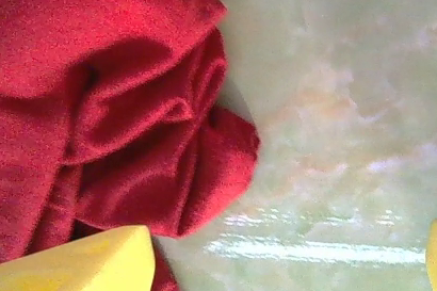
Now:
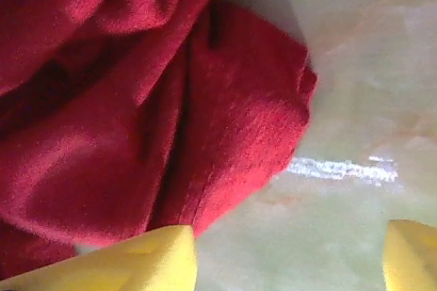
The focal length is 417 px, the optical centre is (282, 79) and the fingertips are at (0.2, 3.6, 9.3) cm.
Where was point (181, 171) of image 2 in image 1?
[196, 188]
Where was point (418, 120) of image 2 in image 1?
[309, 160]
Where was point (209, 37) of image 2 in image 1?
[210, 123]
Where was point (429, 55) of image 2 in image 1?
[311, 129]
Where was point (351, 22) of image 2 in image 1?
[276, 114]
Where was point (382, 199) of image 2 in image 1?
[296, 204]
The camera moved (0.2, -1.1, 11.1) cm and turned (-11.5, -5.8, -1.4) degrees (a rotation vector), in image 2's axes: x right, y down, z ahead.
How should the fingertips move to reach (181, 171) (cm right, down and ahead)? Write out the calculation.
Match in image 1: (196, 188)
Lens distortion: small
Corrected for the turn = (196, 188) rotated by (11.5, 5.8, 1.4) degrees = (240, 99)
Disparity in y = 99 - 171 = -72 px
Pixels from centre = 99 - 79 = 20 px
Depth = (focal length * move down - pixels from centre * move ahead) / disparity = (417 * (-1.1) - 20 * 11.1) / (-72) = (-458.7 - 222) / (-72) = -680.7 / (-72) = 9.5 cm
Right of the camera = (x - centre x) * depth / focal length = (181 - 282) * 9.5 / 417 = -2.3 cm
Down from the camera = (y - centre y) * depth / focal length = (171 - 79) * 9.5 / 417 = 2.1 cm
From the fingertips = (right, down, depth) - fingertips = (-2.3, 2.1, 9.5) - (0.2, 3.6, 9.3) = (-2.5, -1.5, 0.2) cm
Between the fingers? maybe
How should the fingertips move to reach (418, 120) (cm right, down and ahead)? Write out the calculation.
Match in image 1: (309, 160)
Lens distortion: small
Corrected for the turn = (309, 160) rotated by (11.5, 5.8, 1.4) degrees = (350, 77)
Disparity in x = 350 - 418 = -68 px
Pixels from centre = 350 - 282 = 68 px
Depth = (focal length * move right - pixels from centre * move ahead) / disparity = (417 * 0.2 - 68 * 11.1) / (-68) = (83.4 - 754.8) / (-68) = -671.4 / (-68) = 9.9 cm
Right of the camera = (x - centre x) * depth / focal length = (418 - 282) * 9.9 / 417 = 3.2 cm
Down from the camera = (y - centre y) * depth / focal length = (120 - 79) * 9.9 / 417 = 1.0 cm
From the fingertips = (right, down, depth) - fingertips = (3.2, 1.0, 9.9) - (0.2, 3.6, 9.3) = (3.0, -2.6, 0.6) cm
Between the fingers? no
